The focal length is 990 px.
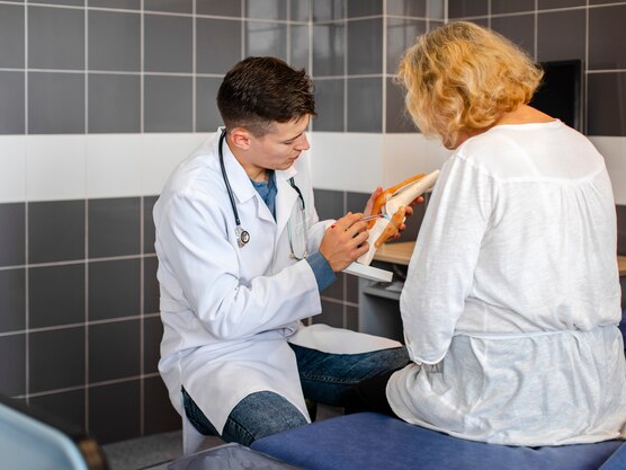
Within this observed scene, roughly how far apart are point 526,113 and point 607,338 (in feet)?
1.68

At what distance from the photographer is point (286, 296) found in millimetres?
2499

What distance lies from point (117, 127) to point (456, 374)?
224 centimetres

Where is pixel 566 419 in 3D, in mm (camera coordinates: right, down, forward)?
(536, 390, 2103)

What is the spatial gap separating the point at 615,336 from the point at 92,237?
2.35 metres

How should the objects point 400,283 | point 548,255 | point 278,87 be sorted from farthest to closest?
point 400,283
point 278,87
point 548,255

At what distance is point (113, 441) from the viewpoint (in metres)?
4.09

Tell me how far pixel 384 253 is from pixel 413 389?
5.55 ft

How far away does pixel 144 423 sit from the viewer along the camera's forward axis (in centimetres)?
418

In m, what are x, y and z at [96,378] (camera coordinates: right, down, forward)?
(-0.88, 0.58, 4.02)

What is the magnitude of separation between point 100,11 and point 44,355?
4.48 ft

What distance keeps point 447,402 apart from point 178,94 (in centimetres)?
233

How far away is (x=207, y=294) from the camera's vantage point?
2.42 m

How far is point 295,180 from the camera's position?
280 centimetres

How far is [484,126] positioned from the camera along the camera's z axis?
2151 mm

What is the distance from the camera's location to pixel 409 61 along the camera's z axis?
2.19 m

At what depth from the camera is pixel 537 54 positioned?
3.97 meters

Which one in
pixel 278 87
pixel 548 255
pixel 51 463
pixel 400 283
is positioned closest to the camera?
pixel 51 463

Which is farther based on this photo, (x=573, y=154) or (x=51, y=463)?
(x=573, y=154)

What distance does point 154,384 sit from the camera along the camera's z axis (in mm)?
4189

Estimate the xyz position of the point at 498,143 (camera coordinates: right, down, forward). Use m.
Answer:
(0.37, -0.18, 2.01)

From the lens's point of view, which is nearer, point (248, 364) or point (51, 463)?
point (51, 463)

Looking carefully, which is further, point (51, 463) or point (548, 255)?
point (548, 255)
